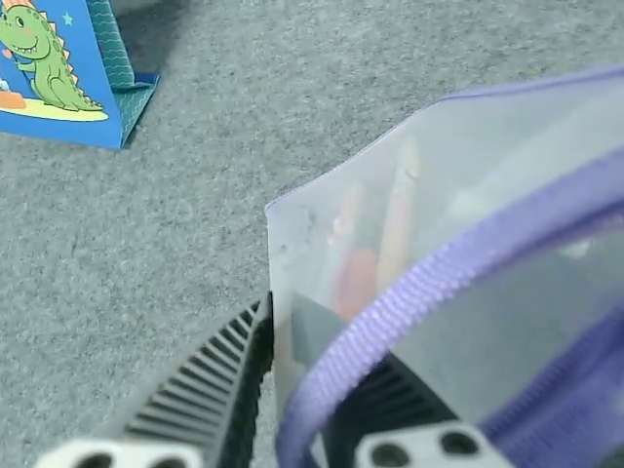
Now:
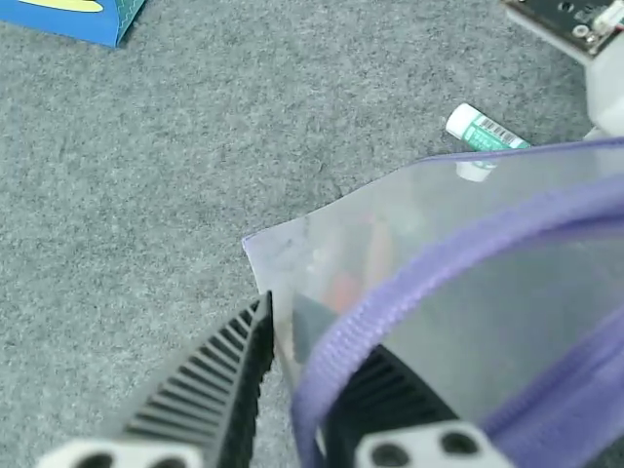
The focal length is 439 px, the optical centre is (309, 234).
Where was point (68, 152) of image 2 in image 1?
[80, 248]
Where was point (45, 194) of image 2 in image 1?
[58, 290]
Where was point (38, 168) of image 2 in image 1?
[52, 265]
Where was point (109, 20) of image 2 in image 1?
[114, 126]
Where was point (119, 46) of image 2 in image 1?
[124, 147]
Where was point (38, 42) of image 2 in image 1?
[51, 150]
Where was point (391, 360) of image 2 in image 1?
on the gripper
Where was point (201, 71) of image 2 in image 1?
[199, 163]
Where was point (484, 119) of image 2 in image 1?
moved
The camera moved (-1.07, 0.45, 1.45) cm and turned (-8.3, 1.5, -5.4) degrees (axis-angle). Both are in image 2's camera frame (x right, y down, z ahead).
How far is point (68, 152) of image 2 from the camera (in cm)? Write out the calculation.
Same point in image 1: (80, 248)
Lens distortion: small
With the camera's turn undone = (80, 248) rotated by (8.3, -1.5, 5.4) degrees = (66, 161)
Disparity in y = 161 - 152 = 9 px, too small to triangulate
Estimated depth ~ 36.3 cm
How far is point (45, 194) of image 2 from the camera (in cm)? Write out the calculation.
Same point in image 1: (58, 290)
Lens distortion: small
With the camera's turn undone = (58, 290) rotated by (8.3, -1.5, 5.4) degrees = (42, 202)
Disparity in y = 202 - 194 = 8 px, too small to triangulate
Estimated depth ~ 35.7 cm
